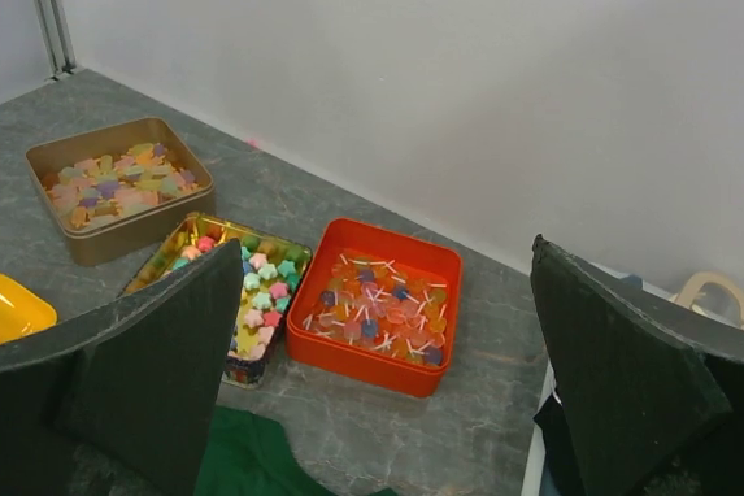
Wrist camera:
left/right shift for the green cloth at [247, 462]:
13.3 centimeters to the left
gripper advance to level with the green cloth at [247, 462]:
2.7 centimeters
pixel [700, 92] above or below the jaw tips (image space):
above
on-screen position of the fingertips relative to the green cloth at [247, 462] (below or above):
above
